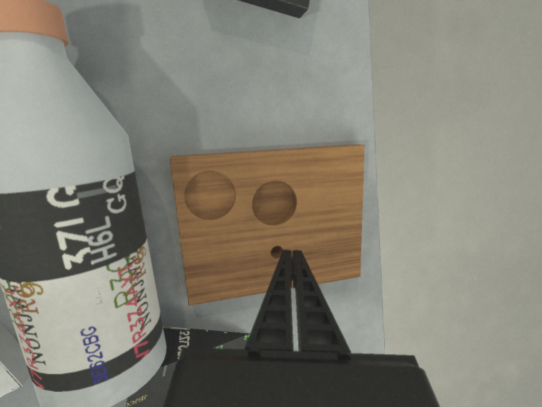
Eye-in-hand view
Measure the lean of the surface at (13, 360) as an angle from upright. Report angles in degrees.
0
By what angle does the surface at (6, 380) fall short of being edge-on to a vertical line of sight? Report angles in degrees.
90
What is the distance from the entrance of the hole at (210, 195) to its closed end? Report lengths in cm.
0.5
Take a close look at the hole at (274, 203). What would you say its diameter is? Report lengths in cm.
3.1
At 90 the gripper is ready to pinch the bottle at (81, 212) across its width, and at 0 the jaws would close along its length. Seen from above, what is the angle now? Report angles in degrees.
85
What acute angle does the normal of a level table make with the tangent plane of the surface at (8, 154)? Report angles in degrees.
84
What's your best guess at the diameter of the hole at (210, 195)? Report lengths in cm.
3.2
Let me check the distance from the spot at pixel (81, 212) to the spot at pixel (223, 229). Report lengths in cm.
8.5
